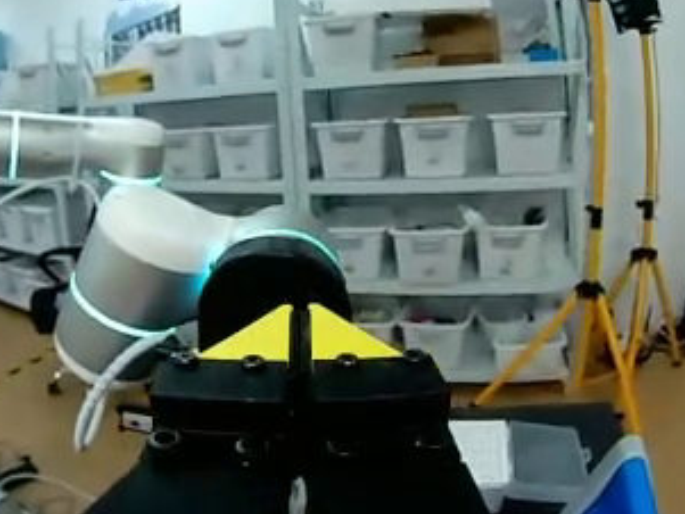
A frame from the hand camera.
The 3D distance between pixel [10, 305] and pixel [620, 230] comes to 12.5 ft.
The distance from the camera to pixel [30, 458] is 4.9 ft.
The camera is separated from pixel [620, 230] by 6.8 ft.
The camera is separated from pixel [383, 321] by 6.9 ft.
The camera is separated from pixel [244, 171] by 6.5 ft.
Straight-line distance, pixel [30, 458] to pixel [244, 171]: 5.1 ft.
